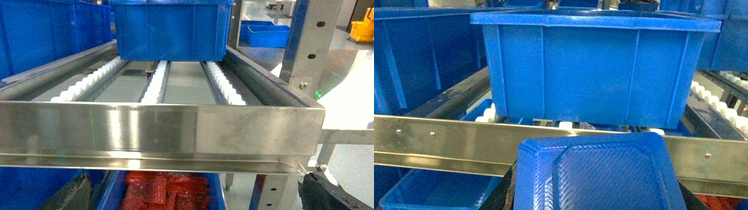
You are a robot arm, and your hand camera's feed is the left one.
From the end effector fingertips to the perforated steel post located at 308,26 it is 15.4 inches.
